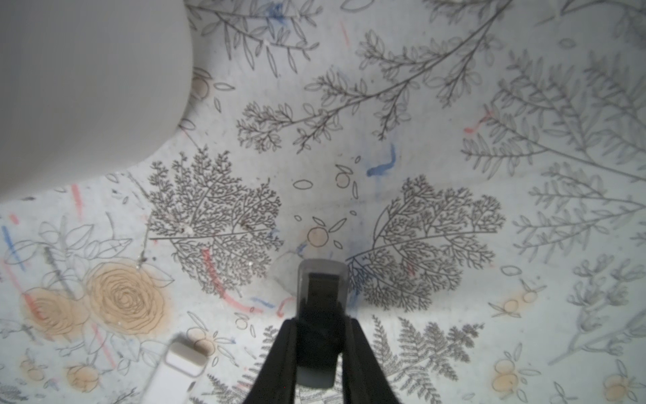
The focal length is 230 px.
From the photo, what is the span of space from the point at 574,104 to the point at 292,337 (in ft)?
0.43

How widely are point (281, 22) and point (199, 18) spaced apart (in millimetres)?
29

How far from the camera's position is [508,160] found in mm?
90

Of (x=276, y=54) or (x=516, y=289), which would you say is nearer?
(x=276, y=54)

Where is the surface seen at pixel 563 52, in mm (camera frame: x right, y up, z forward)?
(87, 50, 81)

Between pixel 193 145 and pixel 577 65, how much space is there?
146 millimetres

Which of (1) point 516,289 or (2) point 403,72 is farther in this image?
(1) point 516,289

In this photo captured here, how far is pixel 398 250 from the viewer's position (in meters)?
0.10

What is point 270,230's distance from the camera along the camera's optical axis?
9.9cm

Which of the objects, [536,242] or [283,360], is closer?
[283,360]

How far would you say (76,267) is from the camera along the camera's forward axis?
10.6 centimetres

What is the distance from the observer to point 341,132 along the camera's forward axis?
89 mm

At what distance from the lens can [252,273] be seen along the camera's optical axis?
0.343 ft

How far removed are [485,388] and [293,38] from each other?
178mm

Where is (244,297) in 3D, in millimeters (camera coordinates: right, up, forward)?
(-36, -42, 108)

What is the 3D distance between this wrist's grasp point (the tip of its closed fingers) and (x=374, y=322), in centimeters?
3.0

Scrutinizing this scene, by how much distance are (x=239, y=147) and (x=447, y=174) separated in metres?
0.09

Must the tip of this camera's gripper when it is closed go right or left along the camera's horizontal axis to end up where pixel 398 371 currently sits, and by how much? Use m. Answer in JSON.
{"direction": "right", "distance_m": 0.040}

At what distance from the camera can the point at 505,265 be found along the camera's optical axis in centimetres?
10.1

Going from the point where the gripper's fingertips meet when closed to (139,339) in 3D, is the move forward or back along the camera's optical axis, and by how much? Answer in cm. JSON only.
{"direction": "forward", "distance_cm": 2.0}

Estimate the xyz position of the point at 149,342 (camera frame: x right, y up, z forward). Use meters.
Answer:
(-0.087, -0.067, 0.116)

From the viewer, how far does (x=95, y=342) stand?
0.12m

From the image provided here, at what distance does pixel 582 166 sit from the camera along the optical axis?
0.296ft

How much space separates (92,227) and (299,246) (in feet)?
0.31

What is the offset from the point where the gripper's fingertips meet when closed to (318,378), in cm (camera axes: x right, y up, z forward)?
(-0.1, -1.6, -0.3)
